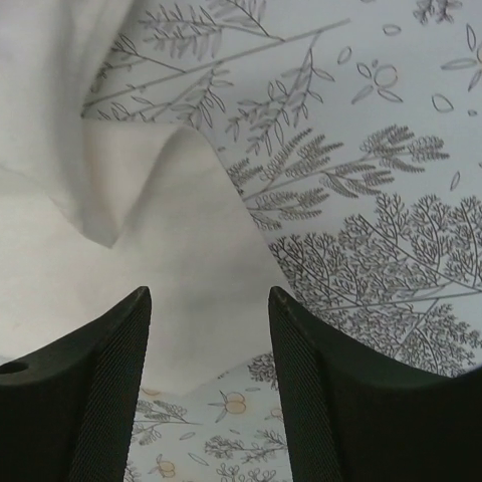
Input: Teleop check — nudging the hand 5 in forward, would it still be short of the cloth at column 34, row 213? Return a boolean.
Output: False
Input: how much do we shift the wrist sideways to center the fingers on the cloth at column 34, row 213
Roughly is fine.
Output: Left: 3 in.
